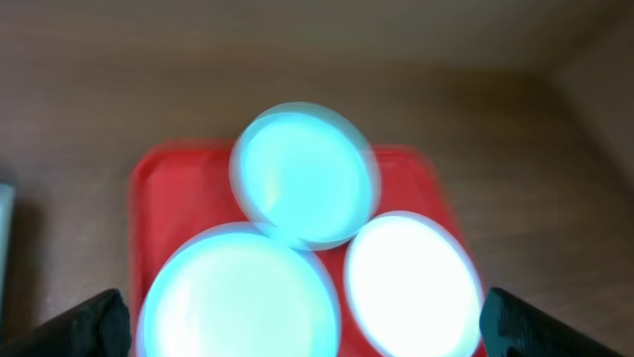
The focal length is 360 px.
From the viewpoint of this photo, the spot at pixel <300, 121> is 464 mm away.
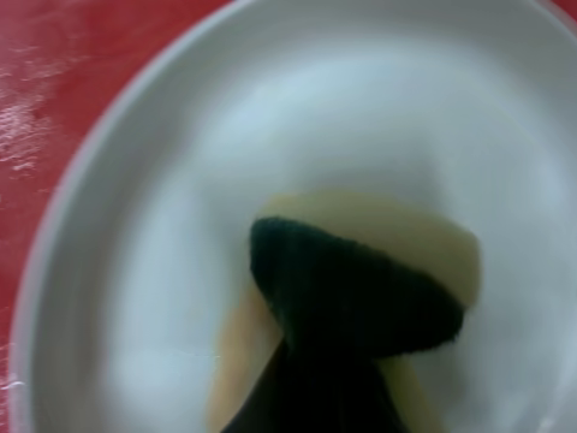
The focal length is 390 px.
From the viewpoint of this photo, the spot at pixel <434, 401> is 122 mm away.
